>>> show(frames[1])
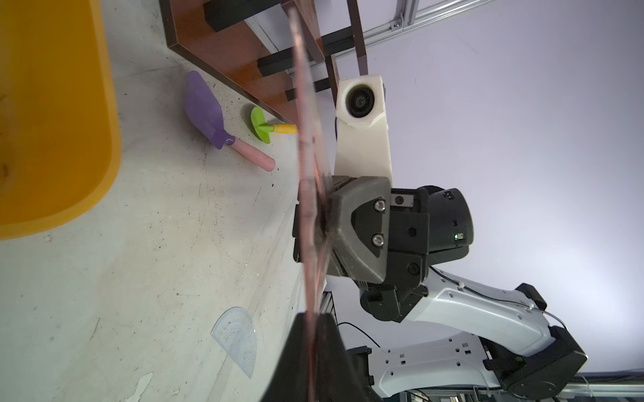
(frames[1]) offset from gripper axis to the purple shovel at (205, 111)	15 cm to the left and 5 cm up
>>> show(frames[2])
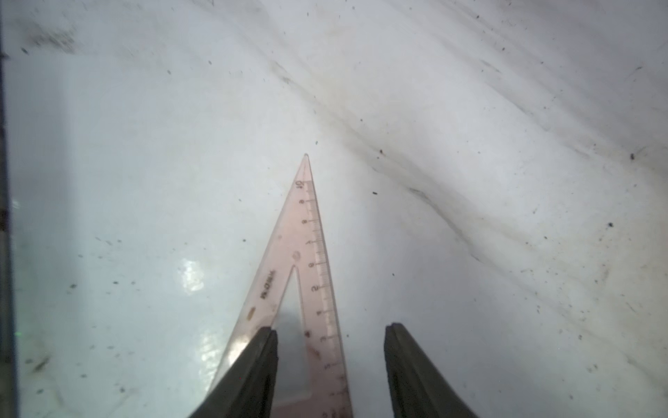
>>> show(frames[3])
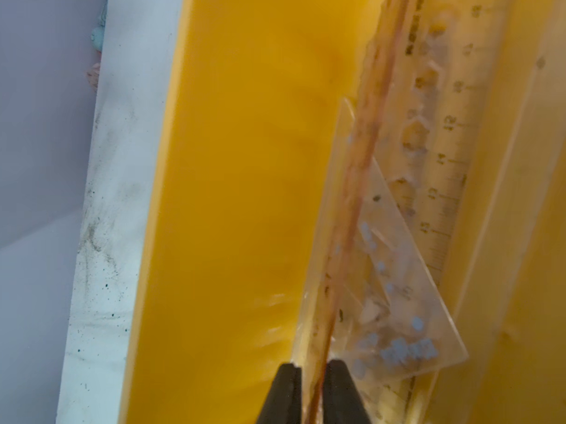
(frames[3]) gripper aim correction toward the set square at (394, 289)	3 cm to the right and 2 cm up
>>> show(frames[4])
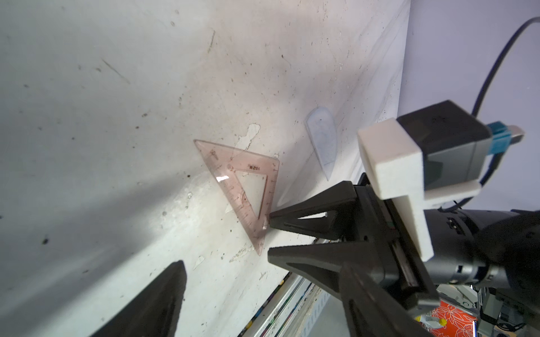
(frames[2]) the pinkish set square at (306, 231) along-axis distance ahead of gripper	4 cm
